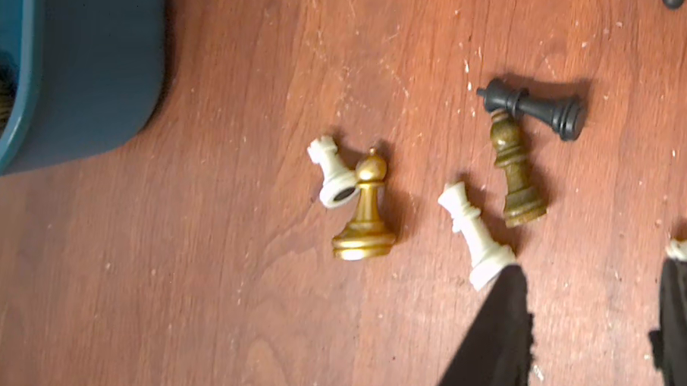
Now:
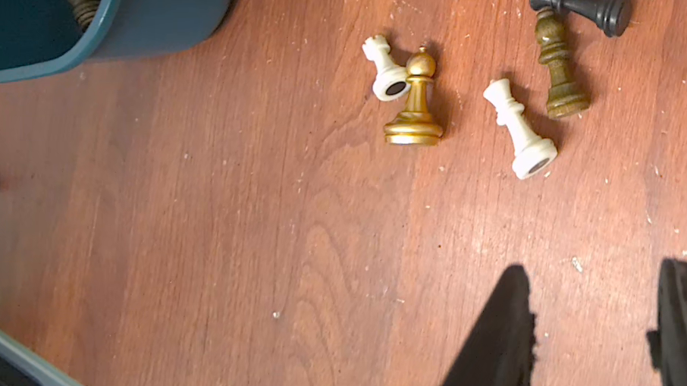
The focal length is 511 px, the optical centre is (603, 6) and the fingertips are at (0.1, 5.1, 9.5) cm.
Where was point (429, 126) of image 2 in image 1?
[380, 237]
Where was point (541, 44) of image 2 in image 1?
[497, 148]
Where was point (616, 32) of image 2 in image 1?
[572, 136]
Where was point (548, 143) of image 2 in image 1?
[506, 250]
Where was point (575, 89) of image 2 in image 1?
[533, 195]
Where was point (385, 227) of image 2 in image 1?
[335, 340]
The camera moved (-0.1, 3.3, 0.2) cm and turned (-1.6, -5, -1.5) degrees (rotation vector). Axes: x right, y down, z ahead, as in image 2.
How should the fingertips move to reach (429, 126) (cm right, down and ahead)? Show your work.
Match in image 1: (380, 237)
Lens distortion: small, but non-square pixels can throw off triangulation
Depth ~ 22.2 cm
Right of the camera ~ -7.5 cm
Down from the camera ~ 4.9 cm
Offset = (right, down, depth) - fingertips = (-7.5, 4.9, 22.2) - (0.1, 5.1, 9.5) = (-7.6, -0.2, 12.7) cm
Between the fingers? no
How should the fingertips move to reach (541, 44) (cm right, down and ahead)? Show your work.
Match in image 1: (497, 148)
Lens distortion: small, but non-square pixels can throw off triangulation
Depth ~ 21.5 cm
Right of the camera = (x - centre x) * depth / focal length = (541 - 603) * 21.5 / 511 = -2.6 cm
Down from the camera = (y - centre y) * depth / focal length = (44 - 6) * 21.5 / 511 = 1.6 cm
Offset = (right, down, depth) - fingertips = (-2.6, 1.6, 21.5) - (0.1, 5.1, 9.5) = (-2.7, -3.5, 12.0) cm
Between the fingers? no
